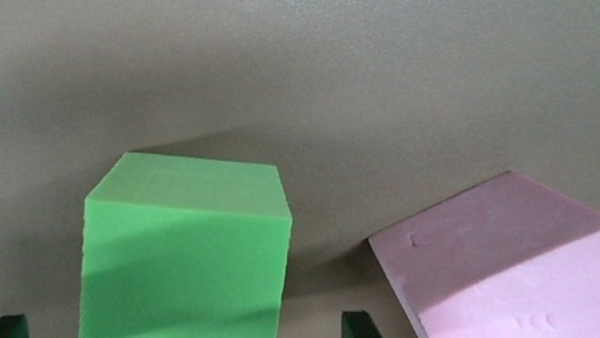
In the eye-in-hand camera, the up/down gap between the gripper's aim and the green block at (186,235) is 30 millimetres up.
Relative to the gripper's fingertips, the pink block at (518,283) is positioned 97 millimetres to the right, 15 millimetres up and 10 millimetres back.
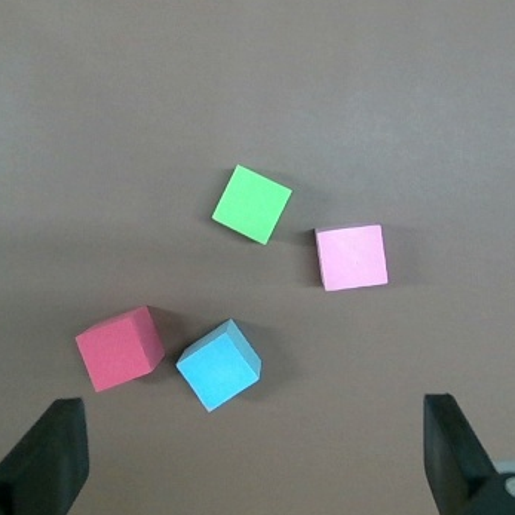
In the eye-in-hand camera, the up/down gap between the gripper's aim and the green block at (253,201) is 8 millimetres up.
